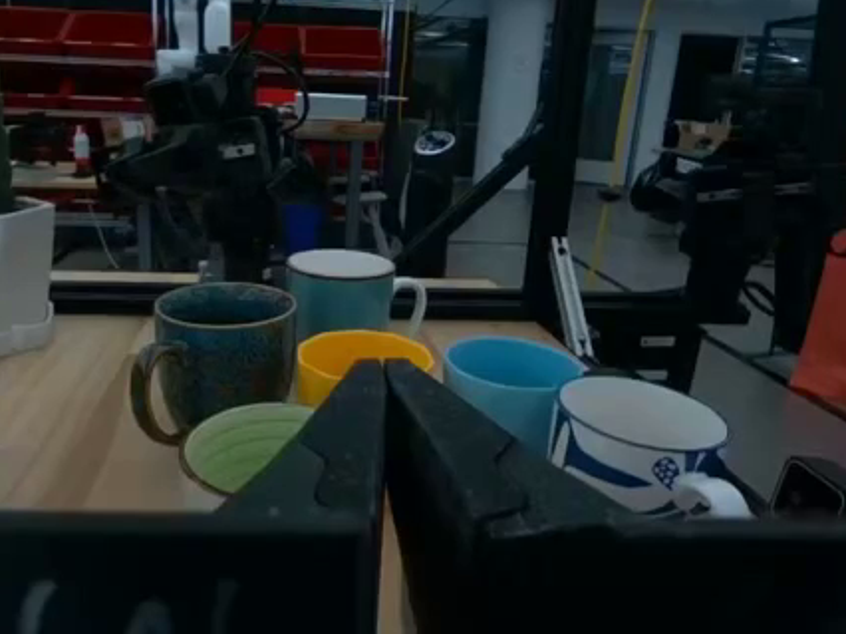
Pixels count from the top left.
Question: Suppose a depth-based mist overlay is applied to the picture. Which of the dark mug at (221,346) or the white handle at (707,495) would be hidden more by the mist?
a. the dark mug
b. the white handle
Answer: a

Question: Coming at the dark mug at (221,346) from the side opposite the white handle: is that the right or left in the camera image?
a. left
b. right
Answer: a

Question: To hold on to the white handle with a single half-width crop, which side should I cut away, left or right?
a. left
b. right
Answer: a

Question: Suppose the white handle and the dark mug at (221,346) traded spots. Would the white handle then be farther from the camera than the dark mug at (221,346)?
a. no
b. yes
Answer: b

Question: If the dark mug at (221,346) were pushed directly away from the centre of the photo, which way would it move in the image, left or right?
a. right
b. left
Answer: b

